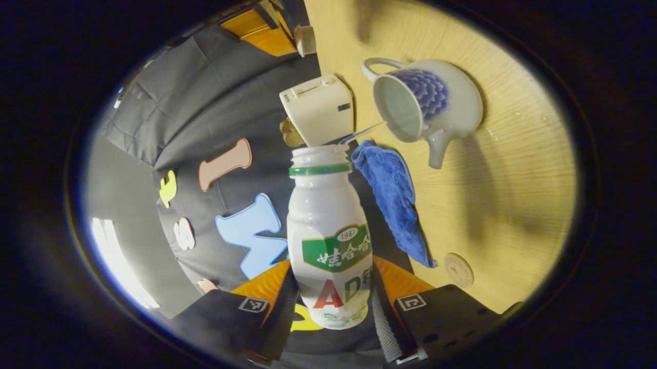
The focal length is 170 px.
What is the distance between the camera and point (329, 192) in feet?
0.302

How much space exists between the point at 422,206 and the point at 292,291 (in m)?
0.295

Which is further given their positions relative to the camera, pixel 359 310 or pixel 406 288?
pixel 359 310

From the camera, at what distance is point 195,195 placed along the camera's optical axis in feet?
1.997

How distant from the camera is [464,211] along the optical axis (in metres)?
0.165

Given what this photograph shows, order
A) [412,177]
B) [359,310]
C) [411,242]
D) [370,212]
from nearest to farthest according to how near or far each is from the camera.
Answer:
[359,310], [412,177], [411,242], [370,212]

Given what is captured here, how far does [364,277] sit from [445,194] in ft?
0.633

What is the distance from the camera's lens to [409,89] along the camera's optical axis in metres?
0.068

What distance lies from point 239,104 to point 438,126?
0.835 meters

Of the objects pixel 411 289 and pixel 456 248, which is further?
pixel 456 248

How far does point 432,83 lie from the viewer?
6.2 cm

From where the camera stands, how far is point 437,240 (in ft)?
0.855

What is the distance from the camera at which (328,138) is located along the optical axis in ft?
1.651

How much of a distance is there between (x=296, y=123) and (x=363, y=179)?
1.026ft

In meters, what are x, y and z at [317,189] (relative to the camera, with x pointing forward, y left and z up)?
(0.092, 0.006, -0.001)

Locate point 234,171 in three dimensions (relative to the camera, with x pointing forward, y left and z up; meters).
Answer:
(0.595, 0.387, 0.077)

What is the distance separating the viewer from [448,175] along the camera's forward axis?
0.182 meters

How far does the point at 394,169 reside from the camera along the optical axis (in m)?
0.335

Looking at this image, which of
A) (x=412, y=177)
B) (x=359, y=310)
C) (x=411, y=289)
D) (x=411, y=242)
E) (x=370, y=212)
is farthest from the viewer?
(x=370, y=212)

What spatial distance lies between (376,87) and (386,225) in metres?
0.525

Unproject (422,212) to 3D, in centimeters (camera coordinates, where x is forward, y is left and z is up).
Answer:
(29.8, -19.6, -5.9)

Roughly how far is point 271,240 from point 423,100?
62.6 centimetres

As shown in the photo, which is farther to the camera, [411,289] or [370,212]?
[370,212]
